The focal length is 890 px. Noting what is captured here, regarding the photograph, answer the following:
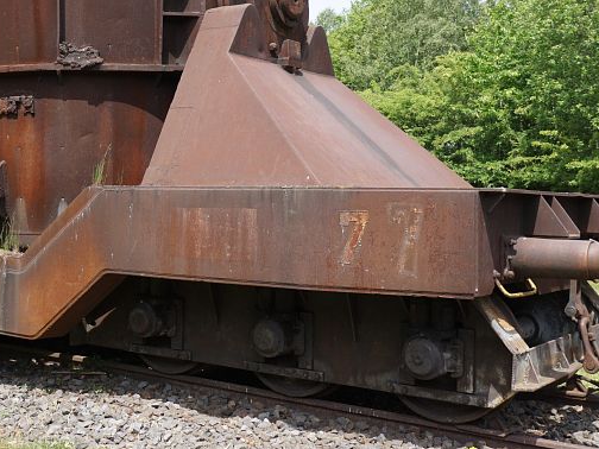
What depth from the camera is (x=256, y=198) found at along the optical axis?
5.56 m

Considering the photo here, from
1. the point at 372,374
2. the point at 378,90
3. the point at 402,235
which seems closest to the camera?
the point at 402,235

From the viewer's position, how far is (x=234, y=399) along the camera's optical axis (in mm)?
6418

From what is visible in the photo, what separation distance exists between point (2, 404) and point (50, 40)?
115 inches

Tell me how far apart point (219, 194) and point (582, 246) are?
2.17 m

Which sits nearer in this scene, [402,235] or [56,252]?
[402,235]

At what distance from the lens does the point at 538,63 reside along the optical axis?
76.8 feet

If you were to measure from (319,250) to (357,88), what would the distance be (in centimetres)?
3159

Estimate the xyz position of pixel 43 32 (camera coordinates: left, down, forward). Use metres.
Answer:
(2.11, -1.58, 7.10)

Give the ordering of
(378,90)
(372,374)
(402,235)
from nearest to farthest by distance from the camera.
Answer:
1. (402,235)
2. (372,374)
3. (378,90)

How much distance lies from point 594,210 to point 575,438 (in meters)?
1.56

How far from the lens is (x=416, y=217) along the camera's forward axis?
508cm

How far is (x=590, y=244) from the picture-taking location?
5.40 m

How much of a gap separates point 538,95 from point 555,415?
682 inches

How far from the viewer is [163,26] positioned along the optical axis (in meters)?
7.27

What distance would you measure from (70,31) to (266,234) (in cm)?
280

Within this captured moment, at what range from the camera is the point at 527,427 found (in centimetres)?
626

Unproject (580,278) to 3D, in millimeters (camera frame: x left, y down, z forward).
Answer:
(-1592, 300, 5414)

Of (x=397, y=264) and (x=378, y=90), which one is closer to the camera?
(x=397, y=264)

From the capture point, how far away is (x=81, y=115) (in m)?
7.19

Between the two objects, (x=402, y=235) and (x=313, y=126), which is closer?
(x=402, y=235)

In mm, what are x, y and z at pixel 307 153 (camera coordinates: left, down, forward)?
(-45, -464, 5866)

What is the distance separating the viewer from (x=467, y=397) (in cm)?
572
